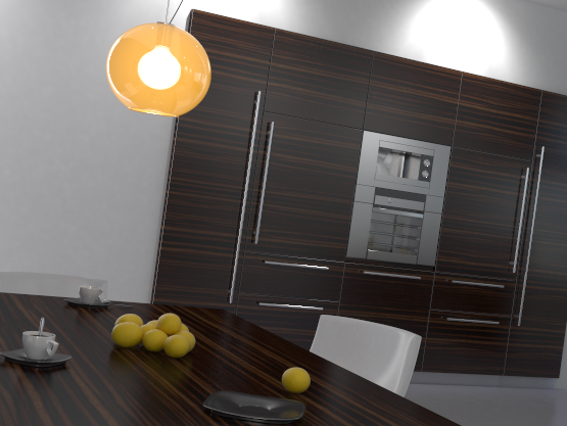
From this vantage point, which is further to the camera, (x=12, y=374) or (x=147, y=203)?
(x=147, y=203)

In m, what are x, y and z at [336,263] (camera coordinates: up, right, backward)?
(-0.37, 0.40, -6.75)

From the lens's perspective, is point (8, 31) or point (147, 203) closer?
point (8, 31)

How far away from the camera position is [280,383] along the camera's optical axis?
8.23 feet

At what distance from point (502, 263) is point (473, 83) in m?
1.49

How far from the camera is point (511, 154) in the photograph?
7286 millimetres

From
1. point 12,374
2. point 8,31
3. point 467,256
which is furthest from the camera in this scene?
point 467,256

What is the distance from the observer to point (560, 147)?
24.5 feet

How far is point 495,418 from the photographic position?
6159mm

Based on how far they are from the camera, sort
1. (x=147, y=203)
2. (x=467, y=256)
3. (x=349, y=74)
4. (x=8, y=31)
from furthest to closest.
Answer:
(x=467, y=256) → (x=349, y=74) → (x=147, y=203) → (x=8, y=31)

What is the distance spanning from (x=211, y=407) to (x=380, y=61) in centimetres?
505

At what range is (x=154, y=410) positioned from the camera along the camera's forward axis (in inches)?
80.5

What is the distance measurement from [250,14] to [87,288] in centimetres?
340

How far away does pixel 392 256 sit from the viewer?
22.7 feet

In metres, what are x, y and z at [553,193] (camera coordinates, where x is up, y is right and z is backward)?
(0.16, 2.27, -7.47)

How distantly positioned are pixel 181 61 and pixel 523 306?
513cm

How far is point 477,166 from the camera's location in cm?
717

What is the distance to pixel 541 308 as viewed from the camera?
750 centimetres

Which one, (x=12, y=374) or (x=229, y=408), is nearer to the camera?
(x=229, y=408)

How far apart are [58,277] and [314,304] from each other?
2.71 m

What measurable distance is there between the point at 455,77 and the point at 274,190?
5.76 feet

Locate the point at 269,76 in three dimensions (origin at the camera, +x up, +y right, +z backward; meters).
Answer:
(0.97, -0.10, -6.45)

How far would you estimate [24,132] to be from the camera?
5.92m
